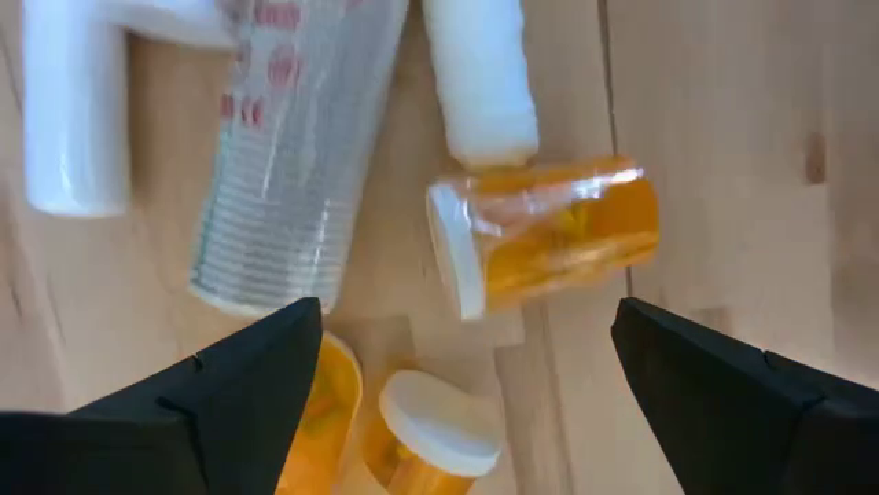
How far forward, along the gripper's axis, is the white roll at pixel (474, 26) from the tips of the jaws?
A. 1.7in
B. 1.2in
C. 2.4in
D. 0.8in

C

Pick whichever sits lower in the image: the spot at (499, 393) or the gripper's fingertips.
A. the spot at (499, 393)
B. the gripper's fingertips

A

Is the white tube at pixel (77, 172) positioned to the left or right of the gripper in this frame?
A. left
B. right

A

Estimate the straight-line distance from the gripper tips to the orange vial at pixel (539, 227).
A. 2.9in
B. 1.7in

B

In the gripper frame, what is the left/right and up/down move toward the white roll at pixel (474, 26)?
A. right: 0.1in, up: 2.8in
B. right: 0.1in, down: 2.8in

A

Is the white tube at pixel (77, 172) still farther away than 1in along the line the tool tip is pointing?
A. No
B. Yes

B

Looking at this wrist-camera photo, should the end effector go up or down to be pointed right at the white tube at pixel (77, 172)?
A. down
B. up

B

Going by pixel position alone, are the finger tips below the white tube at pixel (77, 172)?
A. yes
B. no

A

